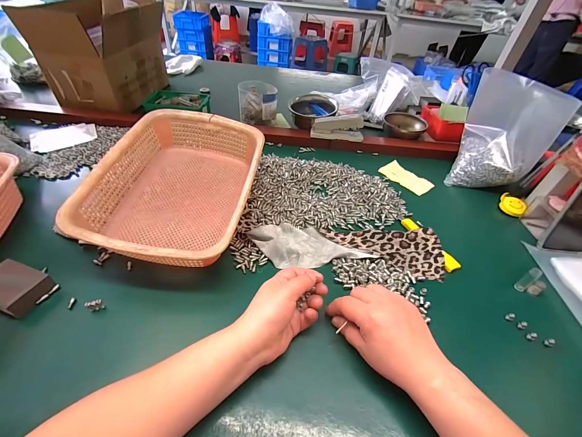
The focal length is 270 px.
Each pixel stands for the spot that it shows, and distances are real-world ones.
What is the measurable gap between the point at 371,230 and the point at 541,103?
1.152ft

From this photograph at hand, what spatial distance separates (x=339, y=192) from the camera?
53.3 centimetres

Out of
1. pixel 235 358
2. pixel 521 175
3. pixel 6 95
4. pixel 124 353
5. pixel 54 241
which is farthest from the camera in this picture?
pixel 6 95

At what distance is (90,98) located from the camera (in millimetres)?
663

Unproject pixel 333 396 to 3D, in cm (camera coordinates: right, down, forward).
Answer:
(4.4, 18.7, 28.7)

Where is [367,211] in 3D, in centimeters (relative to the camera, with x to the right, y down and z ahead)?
(14.0, -1.3, 50.0)

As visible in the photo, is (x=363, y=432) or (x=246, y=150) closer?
(x=363, y=432)

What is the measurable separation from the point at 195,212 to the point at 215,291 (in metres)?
0.14

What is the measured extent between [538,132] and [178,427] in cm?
65.9

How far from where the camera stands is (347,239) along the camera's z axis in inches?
17.64

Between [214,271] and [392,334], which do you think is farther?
[214,271]

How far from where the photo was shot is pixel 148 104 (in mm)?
685

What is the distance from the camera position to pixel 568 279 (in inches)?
15.99

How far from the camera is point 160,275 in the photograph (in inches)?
15.18

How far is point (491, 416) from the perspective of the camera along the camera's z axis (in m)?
0.23

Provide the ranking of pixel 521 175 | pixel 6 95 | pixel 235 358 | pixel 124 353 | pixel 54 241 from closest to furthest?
1. pixel 235 358
2. pixel 124 353
3. pixel 54 241
4. pixel 521 175
5. pixel 6 95

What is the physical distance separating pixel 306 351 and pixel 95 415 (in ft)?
0.66

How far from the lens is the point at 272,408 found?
0.902 ft

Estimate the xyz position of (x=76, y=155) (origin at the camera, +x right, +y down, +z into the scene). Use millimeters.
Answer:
(-439, -129, 558)

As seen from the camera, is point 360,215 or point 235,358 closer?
point 235,358

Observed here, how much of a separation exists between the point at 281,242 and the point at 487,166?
44.3 cm

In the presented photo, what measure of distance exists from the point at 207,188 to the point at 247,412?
1.152 feet

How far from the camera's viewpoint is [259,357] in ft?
0.87
